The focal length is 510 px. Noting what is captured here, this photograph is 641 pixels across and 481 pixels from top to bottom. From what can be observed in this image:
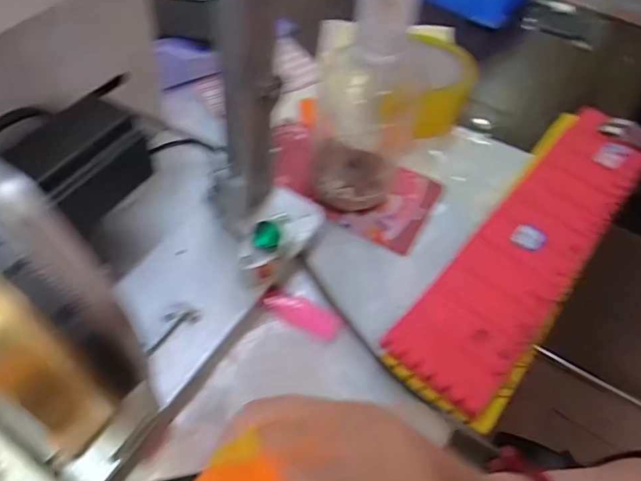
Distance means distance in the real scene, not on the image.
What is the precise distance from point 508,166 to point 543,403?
0.736 m

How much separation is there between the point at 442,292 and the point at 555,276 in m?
0.091

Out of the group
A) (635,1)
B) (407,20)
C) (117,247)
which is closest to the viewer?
(407,20)

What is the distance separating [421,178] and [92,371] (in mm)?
361

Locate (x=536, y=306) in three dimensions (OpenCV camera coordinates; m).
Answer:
(0.154, 0.048, 0.379)

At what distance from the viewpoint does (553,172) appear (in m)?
0.463

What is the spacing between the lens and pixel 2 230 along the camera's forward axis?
0.158 metres

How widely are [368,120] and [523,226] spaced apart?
152mm

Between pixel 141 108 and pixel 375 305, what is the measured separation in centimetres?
24.2

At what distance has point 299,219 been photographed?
403mm

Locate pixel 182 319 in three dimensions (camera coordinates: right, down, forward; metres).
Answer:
(-0.096, 0.055, 0.341)

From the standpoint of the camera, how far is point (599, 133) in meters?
0.502

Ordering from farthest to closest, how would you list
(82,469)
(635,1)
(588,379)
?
(588,379), (635,1), (82,469)

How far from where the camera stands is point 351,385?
346mm

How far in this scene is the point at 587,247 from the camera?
0.415m

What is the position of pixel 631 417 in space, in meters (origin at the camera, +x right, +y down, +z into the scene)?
(0.578, 0.332, 1.001)

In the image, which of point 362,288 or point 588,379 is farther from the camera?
point 588,379

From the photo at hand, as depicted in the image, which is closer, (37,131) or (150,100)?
(37,131)

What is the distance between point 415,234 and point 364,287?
68 millimetres

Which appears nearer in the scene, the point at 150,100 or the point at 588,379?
the point at 150,100

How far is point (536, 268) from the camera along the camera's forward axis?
0.396 meters

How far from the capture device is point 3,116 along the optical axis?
0.285 m

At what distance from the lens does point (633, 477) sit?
7.83 inches
